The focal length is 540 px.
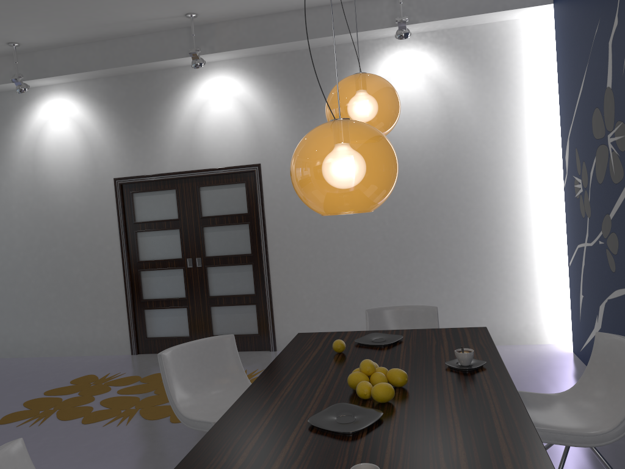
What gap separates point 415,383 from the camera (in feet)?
7.46

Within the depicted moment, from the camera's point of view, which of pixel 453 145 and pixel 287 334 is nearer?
pixel 453 145

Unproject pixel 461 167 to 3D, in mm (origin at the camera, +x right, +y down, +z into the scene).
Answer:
(1499, -671, 5437)

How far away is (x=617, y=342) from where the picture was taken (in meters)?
2.63

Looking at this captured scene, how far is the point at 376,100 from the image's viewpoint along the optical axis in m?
2.41

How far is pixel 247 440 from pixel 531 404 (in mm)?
1599

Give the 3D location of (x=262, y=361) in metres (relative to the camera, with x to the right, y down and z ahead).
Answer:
(-0.52, 1.31, 5.61)

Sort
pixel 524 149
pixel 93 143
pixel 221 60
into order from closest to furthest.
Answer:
pixel 524 149 < pixel 221 60 < pixel 93 143

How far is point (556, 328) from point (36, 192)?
5.96m

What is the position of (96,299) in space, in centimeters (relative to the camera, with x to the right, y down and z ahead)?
(-254, 76, 636)

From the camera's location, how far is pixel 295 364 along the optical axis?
2.70 meters

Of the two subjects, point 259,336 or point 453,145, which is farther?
point 259,336

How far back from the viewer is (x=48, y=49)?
5934mm

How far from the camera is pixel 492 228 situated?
5.42 metres

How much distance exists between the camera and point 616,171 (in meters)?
3.61

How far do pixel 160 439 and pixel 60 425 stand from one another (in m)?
1.00

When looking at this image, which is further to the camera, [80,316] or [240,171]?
[80,316]

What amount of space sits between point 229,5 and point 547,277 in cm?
404

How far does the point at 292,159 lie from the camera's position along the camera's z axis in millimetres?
1753

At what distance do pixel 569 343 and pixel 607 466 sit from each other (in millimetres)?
3117

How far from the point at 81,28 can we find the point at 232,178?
6.86 ft

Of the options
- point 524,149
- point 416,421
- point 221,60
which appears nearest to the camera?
point 416,421

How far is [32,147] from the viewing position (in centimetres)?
640
